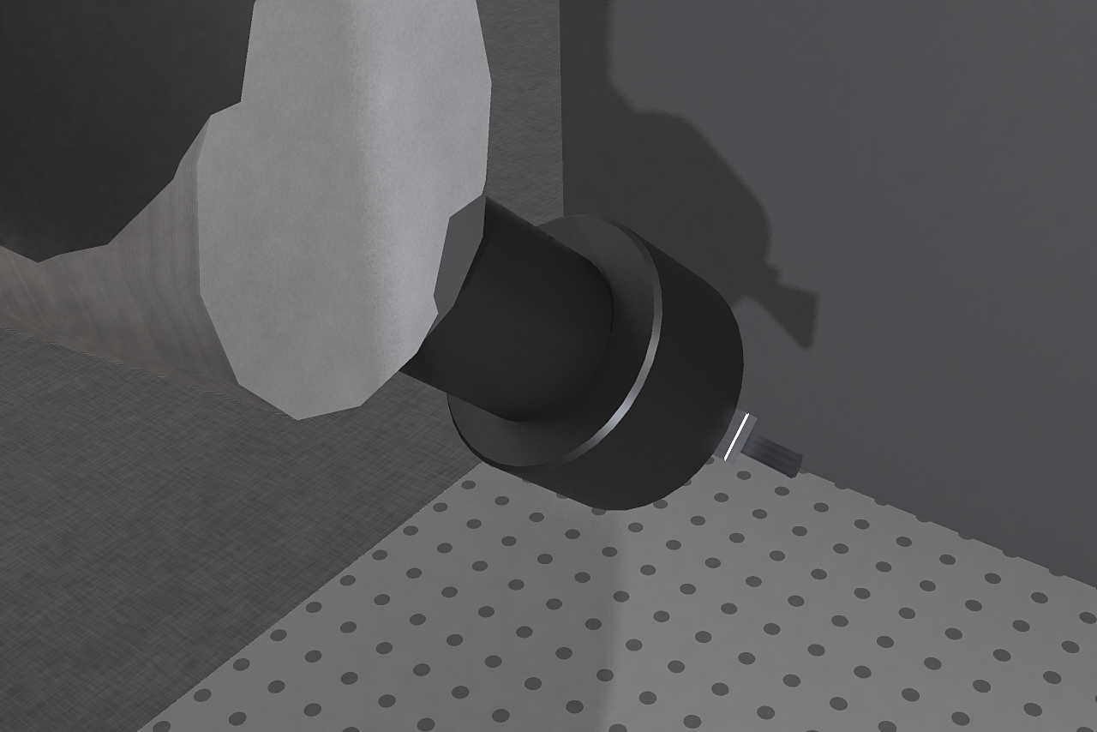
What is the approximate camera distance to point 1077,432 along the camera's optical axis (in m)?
0.576

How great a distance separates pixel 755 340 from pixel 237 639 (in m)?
1.091

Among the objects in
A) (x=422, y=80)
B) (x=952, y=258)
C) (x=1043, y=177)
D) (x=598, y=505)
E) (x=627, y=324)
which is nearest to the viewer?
(x=422, y=80)

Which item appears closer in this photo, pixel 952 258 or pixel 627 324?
pixel 627 324

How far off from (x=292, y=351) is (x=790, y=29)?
35.6 centimetres

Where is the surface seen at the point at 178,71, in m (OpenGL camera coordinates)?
(-0.061, 0.048, -0.223)

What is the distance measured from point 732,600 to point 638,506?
18.9 cm

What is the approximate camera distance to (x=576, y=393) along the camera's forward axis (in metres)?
0.398

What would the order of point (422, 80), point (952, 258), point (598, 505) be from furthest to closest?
point (952, 258)
point (598, 505)
point (422, 80)

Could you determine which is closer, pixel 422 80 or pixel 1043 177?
pixel 422 80

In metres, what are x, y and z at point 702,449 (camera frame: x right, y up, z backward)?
(0.047, -0.026, -0.419)

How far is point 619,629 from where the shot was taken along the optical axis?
59.2 centimetres

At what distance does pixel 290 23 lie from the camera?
25.6 centimetres

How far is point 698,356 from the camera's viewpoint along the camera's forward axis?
407mm

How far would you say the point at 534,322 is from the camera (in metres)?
0.375

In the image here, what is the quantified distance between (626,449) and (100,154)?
0.211 m

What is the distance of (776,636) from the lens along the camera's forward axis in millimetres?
586

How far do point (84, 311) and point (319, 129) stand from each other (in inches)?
2.39

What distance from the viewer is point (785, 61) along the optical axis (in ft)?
1.903

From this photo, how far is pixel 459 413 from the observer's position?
1.414 feet

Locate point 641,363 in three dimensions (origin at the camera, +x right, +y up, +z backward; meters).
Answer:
(0.027, 0.001, -0.391)

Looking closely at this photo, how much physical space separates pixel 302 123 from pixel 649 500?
0.203m
